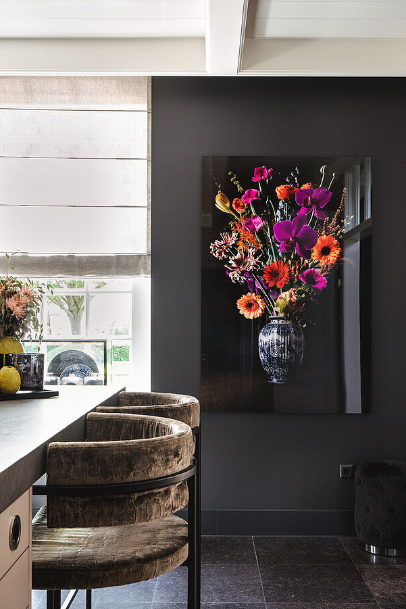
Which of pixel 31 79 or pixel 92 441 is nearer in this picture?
pixel 92 441

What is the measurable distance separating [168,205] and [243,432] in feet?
4.90

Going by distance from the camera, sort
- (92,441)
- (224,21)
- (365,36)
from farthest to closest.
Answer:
(365,36)
(224,21)
(92,441)

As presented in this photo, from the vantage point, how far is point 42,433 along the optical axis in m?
1.37

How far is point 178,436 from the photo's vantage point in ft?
4.57

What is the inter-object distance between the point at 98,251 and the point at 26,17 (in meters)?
1.33

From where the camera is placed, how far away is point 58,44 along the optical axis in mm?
3291

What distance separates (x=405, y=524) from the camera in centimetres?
307

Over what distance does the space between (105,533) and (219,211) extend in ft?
7.63

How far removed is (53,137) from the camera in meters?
3.65

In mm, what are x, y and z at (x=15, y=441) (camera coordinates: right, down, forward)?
(-423, 309, 1262)

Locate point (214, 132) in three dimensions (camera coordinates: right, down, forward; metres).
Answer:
(0.07, -1.08, 3.63)

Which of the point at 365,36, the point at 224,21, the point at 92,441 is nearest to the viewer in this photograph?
the point at 92,441

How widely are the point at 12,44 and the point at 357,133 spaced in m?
2.13

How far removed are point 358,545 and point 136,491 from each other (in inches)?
98.5

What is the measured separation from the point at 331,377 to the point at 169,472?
229 cm

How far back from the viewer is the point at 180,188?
3.61 metres

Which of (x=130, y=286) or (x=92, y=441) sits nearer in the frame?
(x=92, y=441)

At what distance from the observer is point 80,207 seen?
3629mm

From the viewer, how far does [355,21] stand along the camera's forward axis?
309 centimetres

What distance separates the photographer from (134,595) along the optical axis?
8.74 ft

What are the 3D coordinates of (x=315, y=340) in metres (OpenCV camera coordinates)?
(0.68, 0.22, 3.48)

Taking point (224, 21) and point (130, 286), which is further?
point (130, 286)
